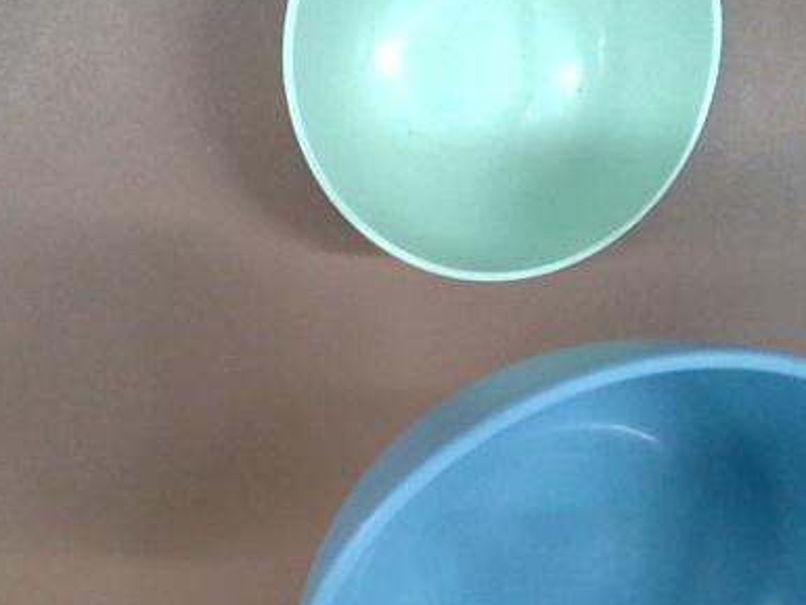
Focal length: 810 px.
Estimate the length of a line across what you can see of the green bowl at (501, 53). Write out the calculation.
True size ≈ 13.4 cm
Edges: (285, 83), (714, 83)
Size in pixels = 714 - 285 = 429 px
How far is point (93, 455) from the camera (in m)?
0.34
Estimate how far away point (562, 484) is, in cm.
18.2
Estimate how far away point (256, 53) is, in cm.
29.0
